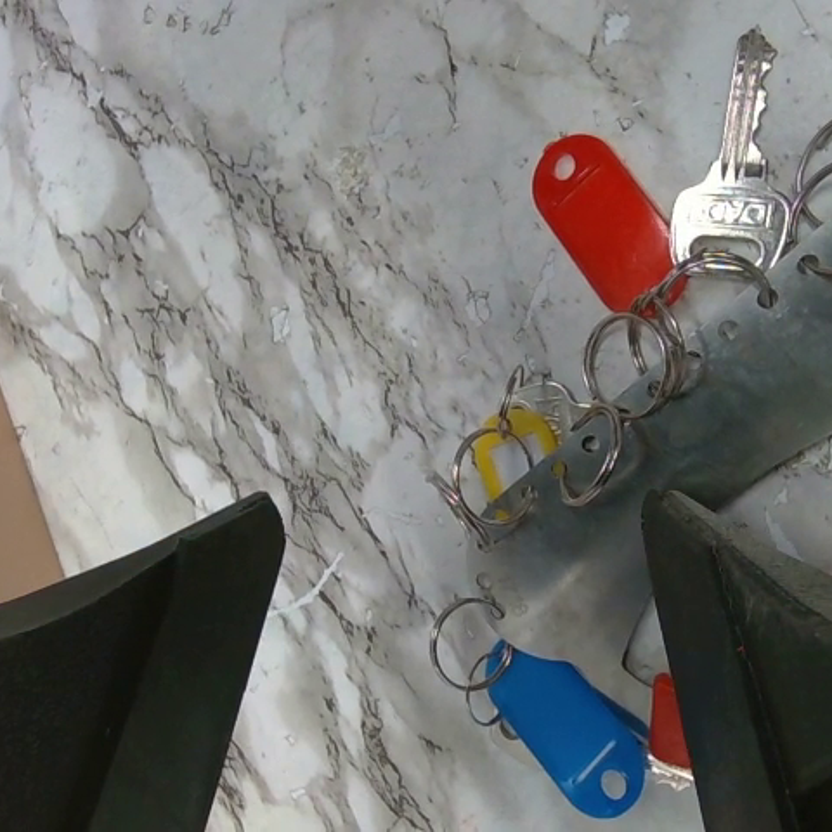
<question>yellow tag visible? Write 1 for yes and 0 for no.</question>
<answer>1</answer>
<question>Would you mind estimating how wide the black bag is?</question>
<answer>I don't see any black bag in this image.</answer>
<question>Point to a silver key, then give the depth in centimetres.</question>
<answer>column 728, row 165, 14.8 centimeters</answer>
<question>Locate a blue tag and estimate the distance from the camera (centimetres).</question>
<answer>column 567, row 728, 16.2 centimeters</answer>
